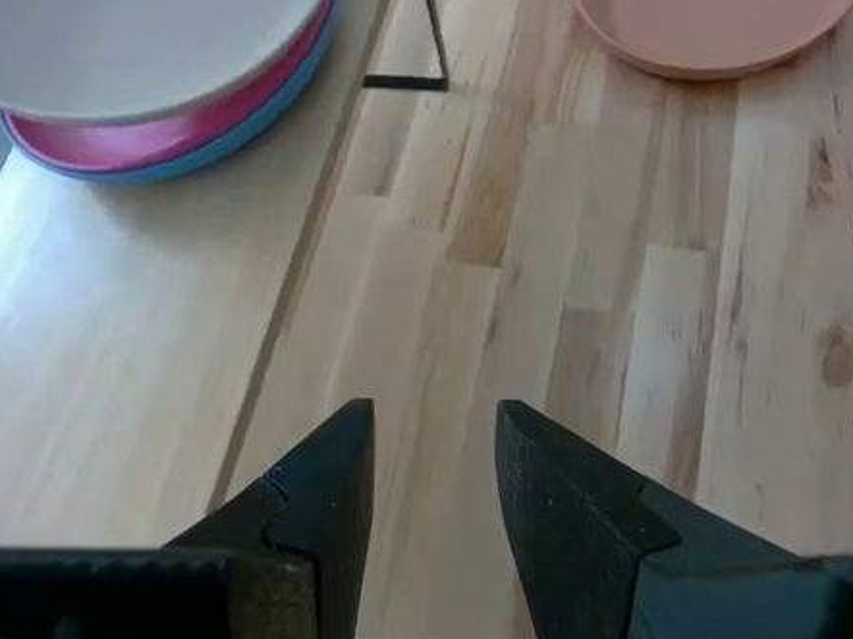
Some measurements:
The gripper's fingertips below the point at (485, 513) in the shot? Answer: No.
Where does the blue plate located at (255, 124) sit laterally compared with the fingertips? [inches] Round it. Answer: For the blue plate located at (255, 124): 3 inches left.
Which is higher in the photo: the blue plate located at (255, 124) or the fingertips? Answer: In the photo, the blue plate located at (255, 124) appears higher than the fingertips.
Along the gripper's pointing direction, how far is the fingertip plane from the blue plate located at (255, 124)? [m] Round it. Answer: 0.21 metres forward.
